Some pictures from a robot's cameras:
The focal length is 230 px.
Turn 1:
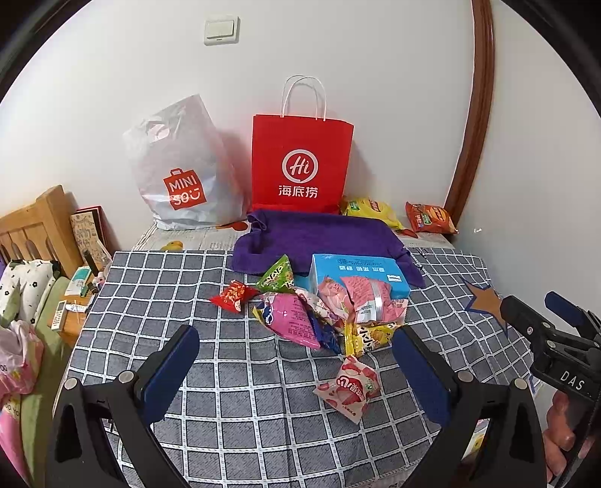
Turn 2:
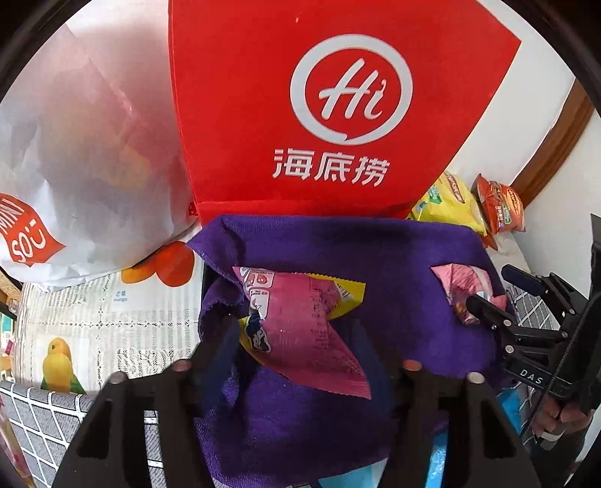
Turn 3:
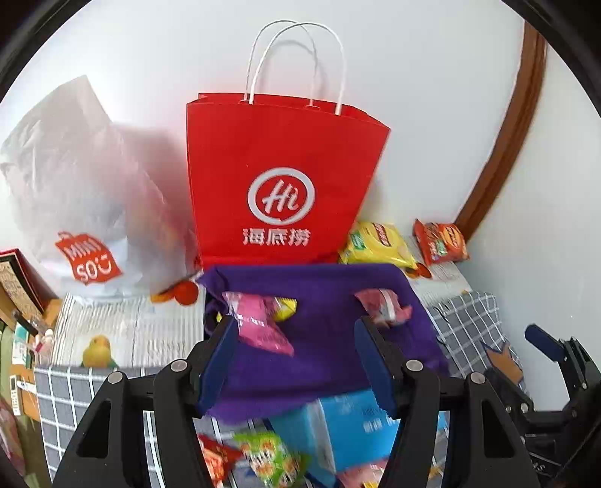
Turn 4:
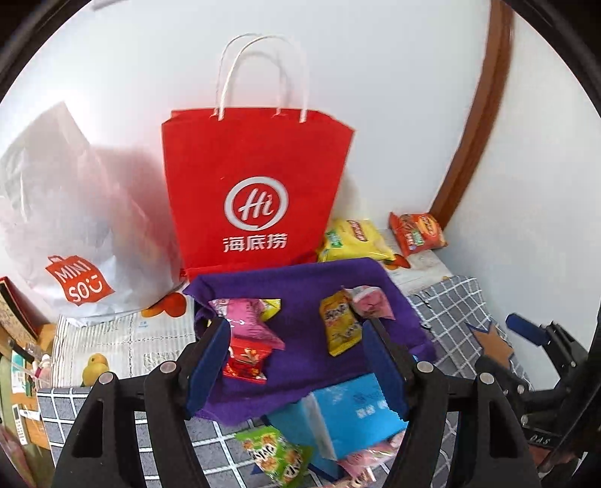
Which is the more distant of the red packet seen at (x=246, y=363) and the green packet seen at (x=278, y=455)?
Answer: red packet
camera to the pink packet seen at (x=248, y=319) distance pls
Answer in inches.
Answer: 10.4
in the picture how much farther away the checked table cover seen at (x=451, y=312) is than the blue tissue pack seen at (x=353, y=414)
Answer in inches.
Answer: 8.2
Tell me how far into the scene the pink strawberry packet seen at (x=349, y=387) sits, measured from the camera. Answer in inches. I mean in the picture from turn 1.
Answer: 8.9
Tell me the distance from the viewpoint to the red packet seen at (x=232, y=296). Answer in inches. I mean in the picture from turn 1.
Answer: 13.1
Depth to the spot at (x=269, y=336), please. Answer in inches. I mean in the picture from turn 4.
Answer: 10.3
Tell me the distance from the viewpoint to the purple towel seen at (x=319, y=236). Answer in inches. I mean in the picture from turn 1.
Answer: 21.5
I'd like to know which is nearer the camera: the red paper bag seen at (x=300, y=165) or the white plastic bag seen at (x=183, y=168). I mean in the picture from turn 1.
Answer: white plastic bag
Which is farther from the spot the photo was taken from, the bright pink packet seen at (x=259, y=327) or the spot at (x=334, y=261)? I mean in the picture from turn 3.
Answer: spot at (x=334, y=261)
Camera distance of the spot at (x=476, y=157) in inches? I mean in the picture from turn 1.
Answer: 22.9
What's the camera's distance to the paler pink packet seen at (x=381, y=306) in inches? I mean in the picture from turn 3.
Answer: 12.2
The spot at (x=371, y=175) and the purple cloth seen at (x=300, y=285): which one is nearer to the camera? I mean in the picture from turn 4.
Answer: purple cloth seen at (x=300, y=285)
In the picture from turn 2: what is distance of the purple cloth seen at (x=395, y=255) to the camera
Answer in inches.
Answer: 9.3
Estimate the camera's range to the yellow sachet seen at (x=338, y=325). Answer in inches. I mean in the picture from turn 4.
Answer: 11.9
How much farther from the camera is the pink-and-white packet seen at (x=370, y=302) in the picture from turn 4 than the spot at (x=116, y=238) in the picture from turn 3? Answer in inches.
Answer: 5.1
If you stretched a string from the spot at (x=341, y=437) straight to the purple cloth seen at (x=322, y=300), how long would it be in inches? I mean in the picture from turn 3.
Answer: 8.6
